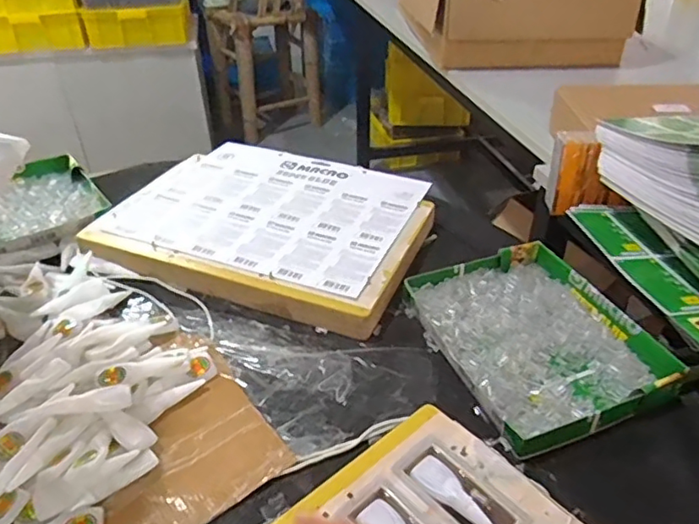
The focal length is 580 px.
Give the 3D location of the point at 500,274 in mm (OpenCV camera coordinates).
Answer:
(197, 16, 743)

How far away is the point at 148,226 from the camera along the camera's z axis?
2.553 ft

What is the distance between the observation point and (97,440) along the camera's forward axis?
0.517 meters

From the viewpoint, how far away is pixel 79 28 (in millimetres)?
2231

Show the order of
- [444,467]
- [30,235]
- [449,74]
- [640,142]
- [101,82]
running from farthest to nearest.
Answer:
[101,82] > [449,74] > [30,235] > [640,142] > [444,467]

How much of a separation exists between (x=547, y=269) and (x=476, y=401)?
0.256 meters

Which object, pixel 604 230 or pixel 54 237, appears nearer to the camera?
pixel 604 230

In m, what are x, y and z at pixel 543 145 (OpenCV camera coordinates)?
(0.372, -0.222, 1.091)

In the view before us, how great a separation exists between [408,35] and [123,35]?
116.3 cm

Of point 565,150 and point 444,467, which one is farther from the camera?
point 565,150

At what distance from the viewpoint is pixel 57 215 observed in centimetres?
86.0

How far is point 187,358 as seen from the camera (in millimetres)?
596

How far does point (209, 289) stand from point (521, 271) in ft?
1.316

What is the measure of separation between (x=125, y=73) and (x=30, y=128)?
44.2cm

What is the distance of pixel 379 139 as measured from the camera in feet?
8.950

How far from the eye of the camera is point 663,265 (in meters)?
0.677

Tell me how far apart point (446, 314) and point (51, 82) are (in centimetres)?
220.8

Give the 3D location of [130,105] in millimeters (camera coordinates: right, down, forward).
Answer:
(-912, -654, 2432)

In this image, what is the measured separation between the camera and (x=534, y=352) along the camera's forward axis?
0.639 metres

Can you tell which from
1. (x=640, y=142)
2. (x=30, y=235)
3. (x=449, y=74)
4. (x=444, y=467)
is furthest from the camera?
(x=449, y=74)

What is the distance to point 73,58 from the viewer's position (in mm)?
2279

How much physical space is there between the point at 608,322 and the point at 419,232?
26.3 centimetres

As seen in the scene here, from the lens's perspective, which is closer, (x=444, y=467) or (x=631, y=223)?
(x=444, y=467)
